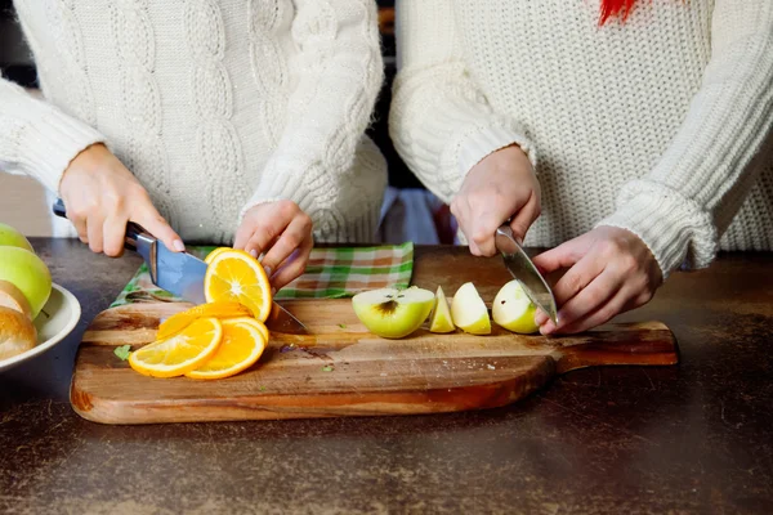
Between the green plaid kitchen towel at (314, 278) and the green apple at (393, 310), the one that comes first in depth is the green apple.
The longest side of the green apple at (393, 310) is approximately 0.07 m.
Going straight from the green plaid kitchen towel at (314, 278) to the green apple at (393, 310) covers 0.23 m.
